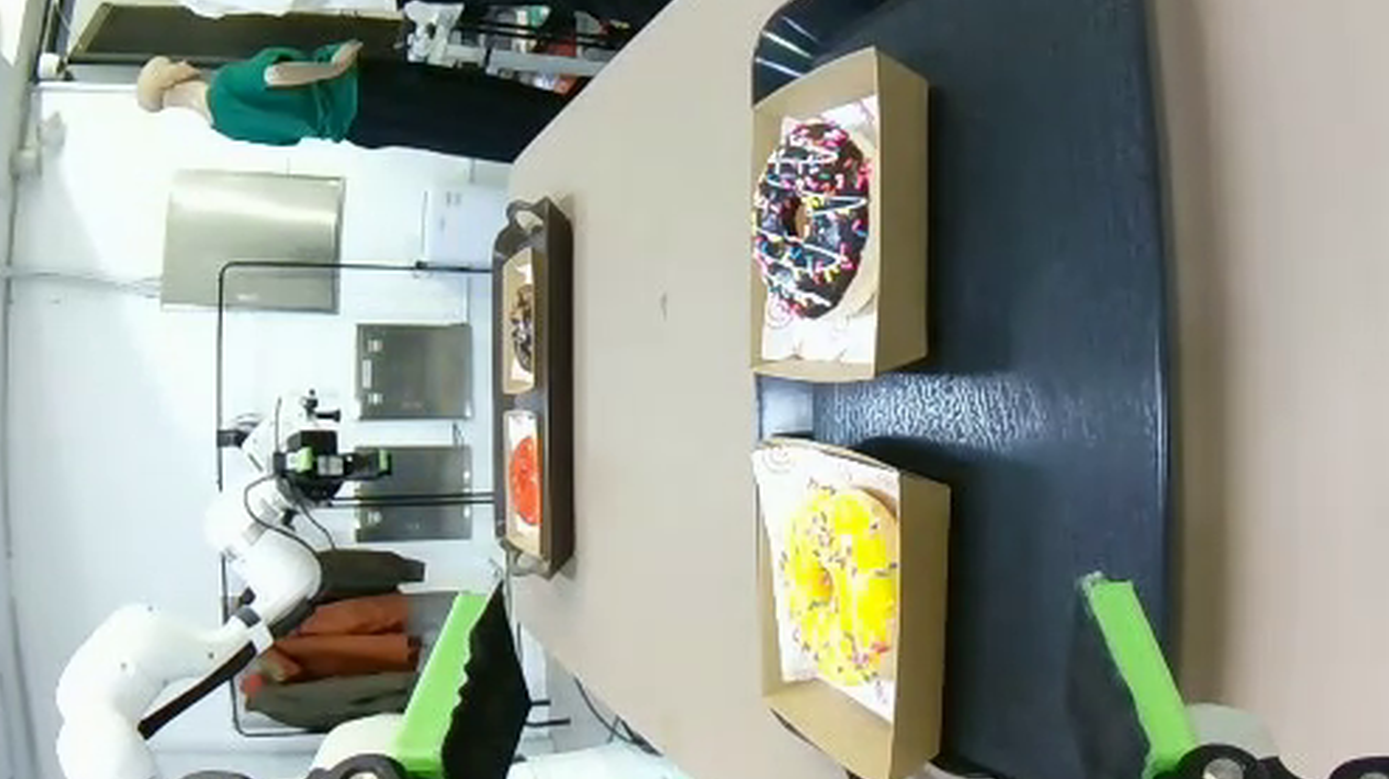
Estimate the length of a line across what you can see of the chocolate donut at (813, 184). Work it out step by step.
True size: about 9.2 cm
Edges: (812, 122), (812, 316)
Size in pixels = 316 - 122 = 194 px
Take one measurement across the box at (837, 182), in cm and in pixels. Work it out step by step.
True size: about 14.8 cm
Edges: (837, 60), (837, 381)
Size in pixels = 381 - 60 = 321 px
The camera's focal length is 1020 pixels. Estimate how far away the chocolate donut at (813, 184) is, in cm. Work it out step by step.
Distance from the camera = focal length * true size / size in pixels = 1020 * 9.2 / 194 = 48.4 cm
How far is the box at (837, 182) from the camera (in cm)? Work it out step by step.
Distance from the camera = focal length * true size / size in pixels = 1020 * 14.8 / 321 = 47.0 cm
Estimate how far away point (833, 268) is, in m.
0.46
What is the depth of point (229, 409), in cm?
385.4
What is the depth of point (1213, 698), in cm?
30.4
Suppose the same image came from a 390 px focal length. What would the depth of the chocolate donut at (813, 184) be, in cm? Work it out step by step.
Distance from the camera = focal length * true size / size in pixels = 390 * 9.2 / 194 = 18.5 cm
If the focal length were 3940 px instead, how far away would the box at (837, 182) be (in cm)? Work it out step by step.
Distance from the camera = focal length * true size / size in pixels = 3940 * 14.8 / 321 = 181.7 cm
